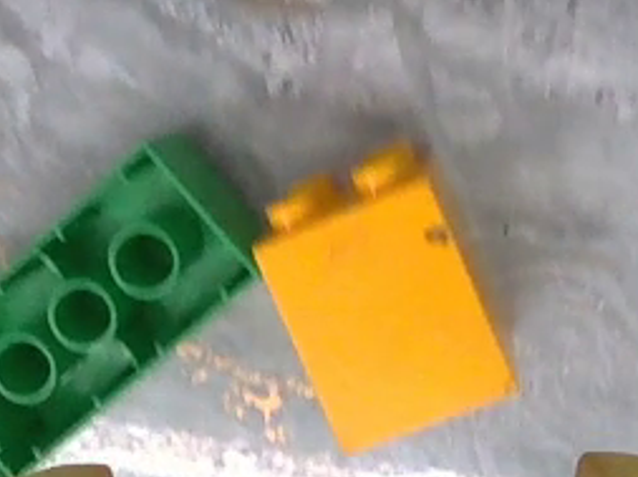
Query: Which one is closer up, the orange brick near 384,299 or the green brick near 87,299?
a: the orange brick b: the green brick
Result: a
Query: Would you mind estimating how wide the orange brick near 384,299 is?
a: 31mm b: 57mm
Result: a
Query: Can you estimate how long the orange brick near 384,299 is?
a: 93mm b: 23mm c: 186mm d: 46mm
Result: d
